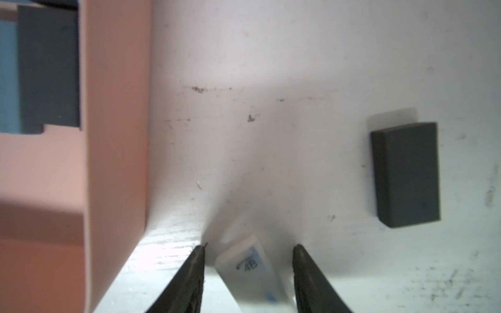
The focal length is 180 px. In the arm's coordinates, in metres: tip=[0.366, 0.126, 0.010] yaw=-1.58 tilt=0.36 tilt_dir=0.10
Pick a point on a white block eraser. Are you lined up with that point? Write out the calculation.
White block eraser: pixel (248, 271)
Spot straight below the gripper: (249, 255)
Gap right in the picture ~ -0.001 m
Gap up in the picture ~ -0.005 m
Picture right, in the arm's axes = (cos(yaw), sin(yaw)) = (cos(-1.58), sin(-1.58)) = (-0.009, -1.000)
Picture up, in the arm's axes = (-sin(yaw), cos(yaw)) = (1.000, -0.009)
Move = gap right * picture right + gap up * picture up = -0.001 * (-0.009, -1.000) + (-0.005) * (1.000, -0.009) = (-0.005, 0.001) m
Target = tip + move = (0.366, 0.126) + (-0.005, 0.001) = (0.361, 0.127) m
Length of the move = sqrt((-0.005)**2 + 0.001**2) = 0.005 m
Lined up (within 0.02 m)? 0.005 < 0.02, so yes
